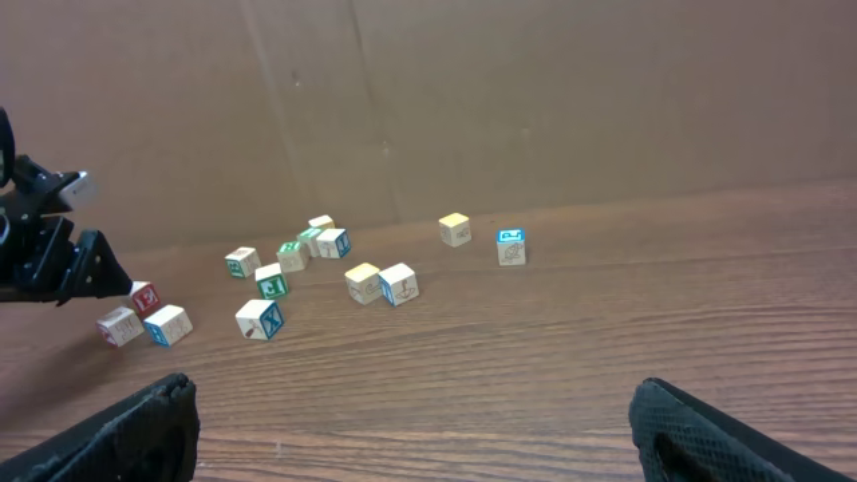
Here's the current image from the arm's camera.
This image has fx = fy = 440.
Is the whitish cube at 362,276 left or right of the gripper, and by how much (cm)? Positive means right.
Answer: -6.9
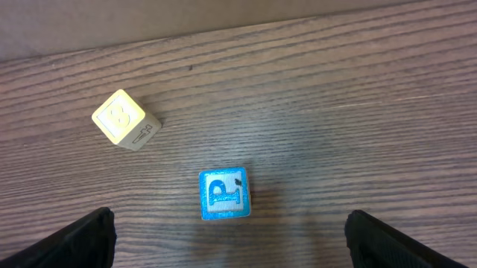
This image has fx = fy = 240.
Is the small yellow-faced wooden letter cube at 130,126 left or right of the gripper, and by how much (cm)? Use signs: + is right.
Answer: -7.3
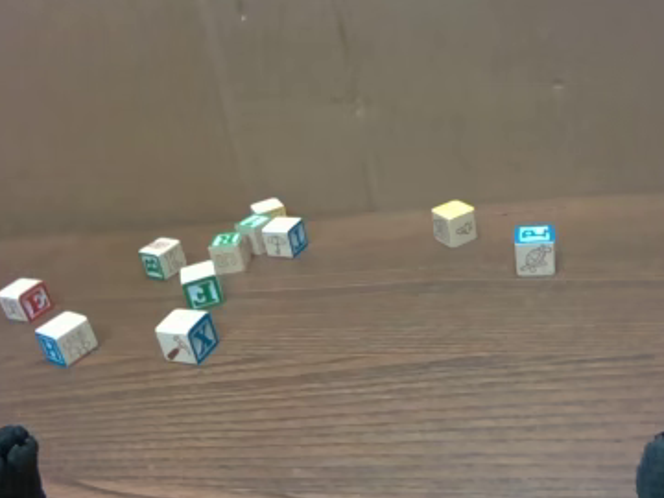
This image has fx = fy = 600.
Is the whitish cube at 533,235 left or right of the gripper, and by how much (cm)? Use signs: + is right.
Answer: +14.0
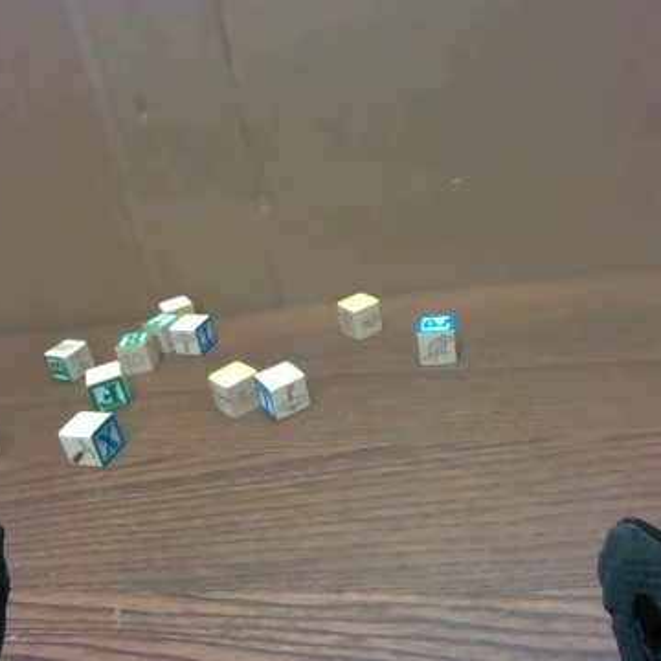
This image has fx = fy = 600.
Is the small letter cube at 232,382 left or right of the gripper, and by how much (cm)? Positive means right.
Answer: -6.9
